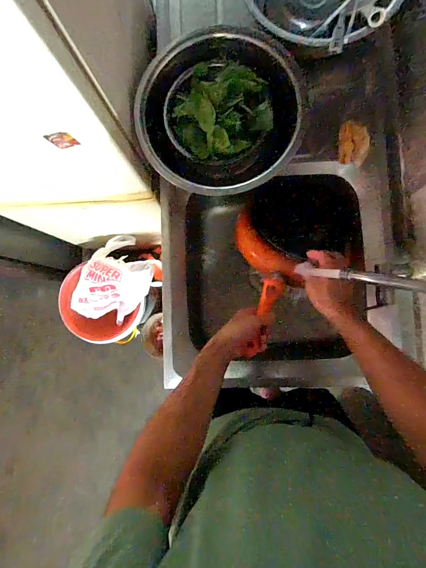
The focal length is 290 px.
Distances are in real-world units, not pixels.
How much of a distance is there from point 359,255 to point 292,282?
19.2 centimetres

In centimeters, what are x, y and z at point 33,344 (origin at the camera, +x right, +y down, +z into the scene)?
(-95.7, 32.4, 154.6)

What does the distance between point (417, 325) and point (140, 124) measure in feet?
2.310

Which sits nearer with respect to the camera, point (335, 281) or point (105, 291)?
point (335, 281)

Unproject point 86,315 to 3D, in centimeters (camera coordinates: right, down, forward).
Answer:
(-50.6, 12.7, 115.5)

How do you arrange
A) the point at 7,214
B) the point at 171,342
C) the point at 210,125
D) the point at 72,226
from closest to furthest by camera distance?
1. the point at 210,125
2. the point at 171,342
3. the point at 7,214
4. the point at 72,226

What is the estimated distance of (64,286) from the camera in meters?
1.141

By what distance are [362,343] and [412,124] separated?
46.2 cm

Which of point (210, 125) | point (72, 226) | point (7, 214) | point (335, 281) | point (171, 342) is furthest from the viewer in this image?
point (72, 226)

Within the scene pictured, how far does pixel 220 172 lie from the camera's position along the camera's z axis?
61.7 centimetres

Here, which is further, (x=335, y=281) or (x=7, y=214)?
(x=7, y=214)

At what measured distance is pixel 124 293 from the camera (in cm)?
108.4

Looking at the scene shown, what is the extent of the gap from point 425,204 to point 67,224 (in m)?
1.143

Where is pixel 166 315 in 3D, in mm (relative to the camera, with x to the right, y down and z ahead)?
(-107, 71, 660)

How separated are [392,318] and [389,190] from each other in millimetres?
275

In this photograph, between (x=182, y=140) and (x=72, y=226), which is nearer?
(x=182, y=140)

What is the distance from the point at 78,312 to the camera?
3.715ft

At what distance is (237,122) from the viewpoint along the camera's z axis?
576 millimetres

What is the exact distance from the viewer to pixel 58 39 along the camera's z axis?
1.137 ft

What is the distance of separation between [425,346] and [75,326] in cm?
115.3

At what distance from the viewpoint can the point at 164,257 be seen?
0.670 m

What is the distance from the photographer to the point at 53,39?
33.6 centimetres

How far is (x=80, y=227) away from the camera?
116.8cm
